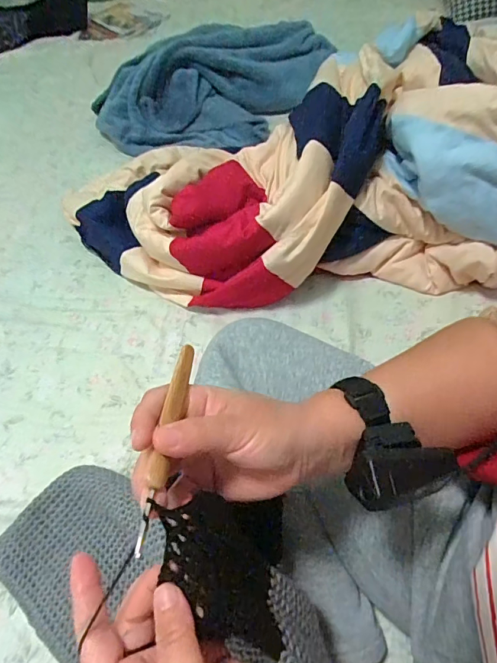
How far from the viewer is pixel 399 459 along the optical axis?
284mm

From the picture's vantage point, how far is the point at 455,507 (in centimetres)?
38.2

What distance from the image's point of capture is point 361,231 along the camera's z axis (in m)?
0.64

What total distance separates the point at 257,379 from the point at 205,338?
0.748ft

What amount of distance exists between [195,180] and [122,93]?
536 millimetres

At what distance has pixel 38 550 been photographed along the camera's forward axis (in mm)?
472

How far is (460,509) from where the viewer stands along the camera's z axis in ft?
1.25

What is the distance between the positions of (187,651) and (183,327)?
0.49 m

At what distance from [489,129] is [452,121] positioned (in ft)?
0.14

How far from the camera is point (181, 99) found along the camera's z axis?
94.4 cm

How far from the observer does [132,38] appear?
1290 millimetres

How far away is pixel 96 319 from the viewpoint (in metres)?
0.68

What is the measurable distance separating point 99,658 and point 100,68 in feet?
4.70

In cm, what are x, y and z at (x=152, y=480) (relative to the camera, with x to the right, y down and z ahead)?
(-5.2, 8.1, 23.7)

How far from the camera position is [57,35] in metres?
1.36

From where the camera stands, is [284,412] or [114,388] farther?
[114,388]

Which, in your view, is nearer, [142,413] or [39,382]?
[142,413]

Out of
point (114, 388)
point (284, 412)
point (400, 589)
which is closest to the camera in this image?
point (284, 412)

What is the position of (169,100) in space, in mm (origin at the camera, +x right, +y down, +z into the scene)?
(-171, -502, 946)

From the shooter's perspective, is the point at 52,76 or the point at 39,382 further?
the point at 52,76

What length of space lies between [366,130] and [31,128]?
803 mm

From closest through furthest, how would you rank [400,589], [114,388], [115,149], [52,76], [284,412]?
1. [284,412]
2. [400,589]
3. [114,388]
4. [115,149]
5. [52,76]

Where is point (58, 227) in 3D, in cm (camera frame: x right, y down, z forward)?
(-35.5, -19.4, 81.4)
